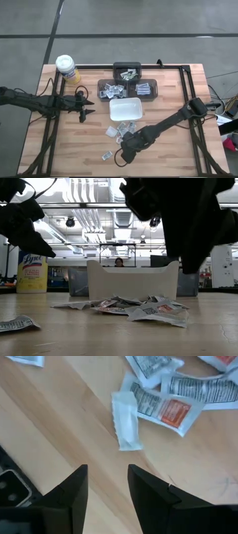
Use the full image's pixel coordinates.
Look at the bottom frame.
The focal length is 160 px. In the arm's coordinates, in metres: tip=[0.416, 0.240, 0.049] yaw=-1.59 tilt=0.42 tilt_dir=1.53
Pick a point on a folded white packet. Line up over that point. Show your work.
Folded white packet: pixel (127, 427)
Going straight down, the gripper lands at: (130, 446)
Error right in the image ≈ -0.004 m
Error up in the image ≈ 0.019 m
Image right, in the arm's axes = (cos(yaw), sin(yaw)) = (cos(-1.59), sin(-1.59)) = (-0.019, -1.000)
Image up, in the arm's axes = (-sin(yaw), cos(yaw)) = (1.000, -0.019)
Move = error right × image right + error up × image up = -0.004 × (-0.019, -1.000) + 0.019 × (1.000, -0.019) = (0.019, 0.004) m
Goal = tip + move = (0.416, 0.240) + (0.019, 0.004) = (0.435, 0.244) m
Length of the move = √(0.019² + 0.004²) = 0.019 m
Lined up to begin with (within 0.02 m)? 0.019 < 0.02, so yes
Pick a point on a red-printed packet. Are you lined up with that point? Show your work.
Red-printed packet: pixel (165, 406)
Going straight down, the gripper lands at: (130, 446)
Error right in the image ≈ 0.025 m
Error up in the image ≈ 0.039 m
Image right, in the arm's axes = (cos(yaw), sin(yaw)) = (cos(-1.59), sin(-1.59)) = (-0.019, -1.000)
Image up, in the arm's axes = (-sin(yaw), cos(yaw)) = (1.000, -0.019)
Move = error right × image right + error up × image up = 0.025 × (-0.019, -1.000) + 0.039 × (1.000, -0.019) = (0.039, -0.026) m
Goal = tip + move = (0.416, 0.240) + (0.039, -0.026) = (0.455, 0.214) m
Length of the move = √(0.039² + (-0.026)²) = 0.047 m
Lined up (within 0.02 m)? 0.047 ≥ 0.02, so no
